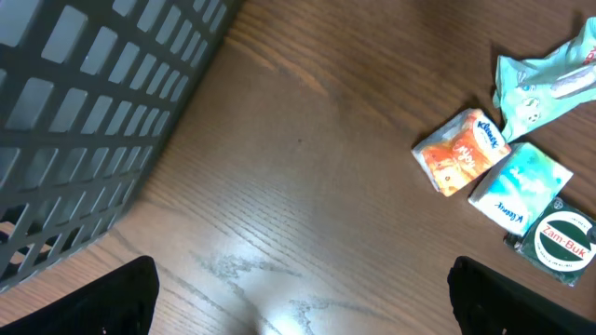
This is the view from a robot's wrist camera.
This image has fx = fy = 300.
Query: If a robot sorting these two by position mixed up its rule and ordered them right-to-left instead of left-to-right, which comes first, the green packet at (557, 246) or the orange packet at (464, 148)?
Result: the green packet
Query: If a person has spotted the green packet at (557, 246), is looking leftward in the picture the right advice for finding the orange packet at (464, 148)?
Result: yes
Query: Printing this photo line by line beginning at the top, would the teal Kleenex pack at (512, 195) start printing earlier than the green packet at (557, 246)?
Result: yes
